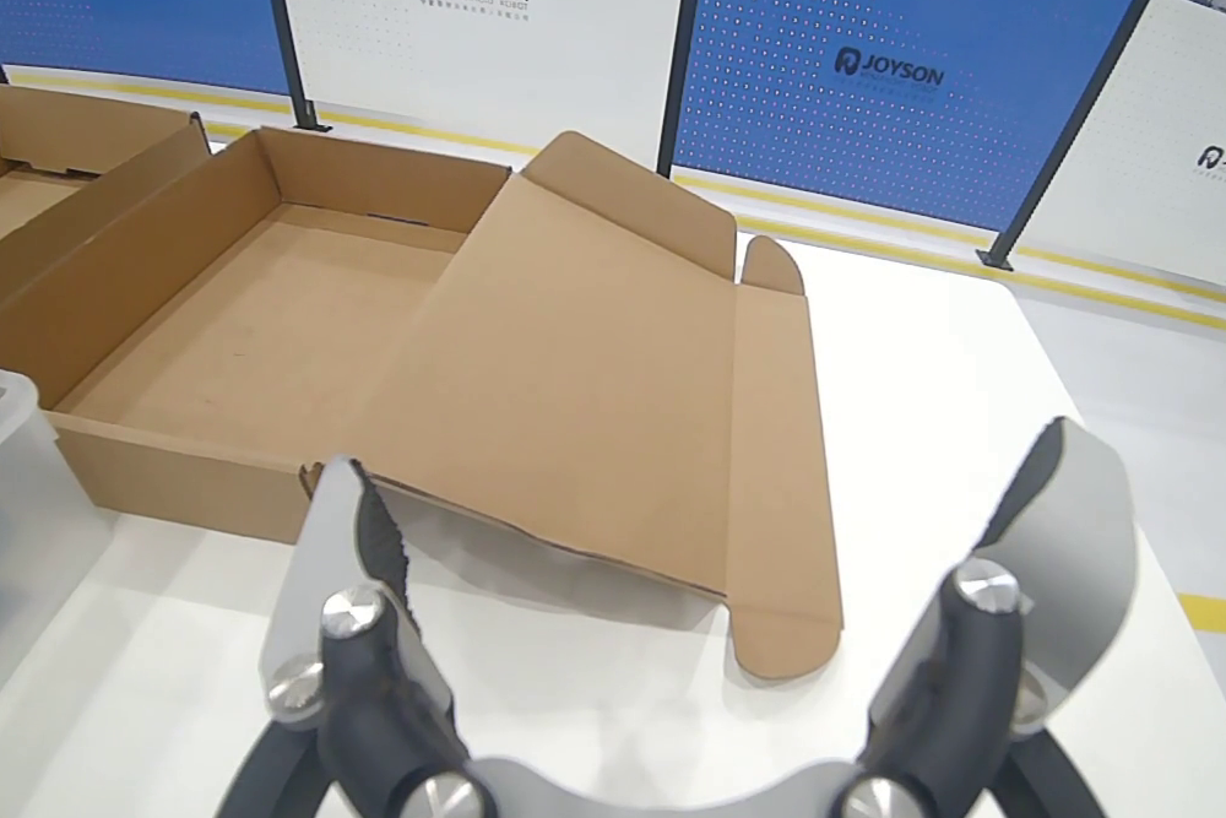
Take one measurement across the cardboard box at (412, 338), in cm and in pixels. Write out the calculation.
Real span ≈ 48.1 cm
Edge pixels: (73, 251), (822, 444)
Span in pixels = √((822 - 73)² + (444 - 251)²) = 773 px
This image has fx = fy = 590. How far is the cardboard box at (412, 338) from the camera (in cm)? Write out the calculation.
Depth = focal length · real span / span in pixels = 590 · 48.1 / 773 = 36.7 cm
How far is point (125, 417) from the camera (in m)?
0.33
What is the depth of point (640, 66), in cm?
211.6
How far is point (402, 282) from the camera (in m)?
0.45
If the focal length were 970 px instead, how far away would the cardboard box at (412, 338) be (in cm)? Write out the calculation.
Depth = focal length · real span / span in pixels = 970 · 48.1 / 773 = 60.4 cm
